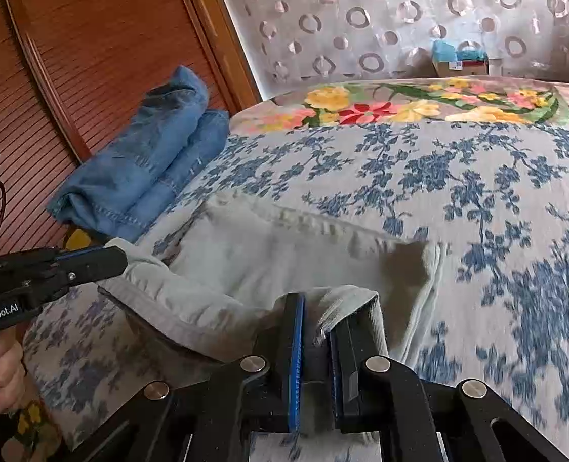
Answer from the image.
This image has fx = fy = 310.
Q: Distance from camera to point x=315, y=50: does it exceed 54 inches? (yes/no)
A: yes
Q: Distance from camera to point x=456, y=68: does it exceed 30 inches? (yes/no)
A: yes
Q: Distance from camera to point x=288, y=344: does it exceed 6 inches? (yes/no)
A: no
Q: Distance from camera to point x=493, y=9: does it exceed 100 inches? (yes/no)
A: no
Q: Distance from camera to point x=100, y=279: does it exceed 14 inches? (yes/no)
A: no
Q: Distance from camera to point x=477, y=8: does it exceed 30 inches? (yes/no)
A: yes
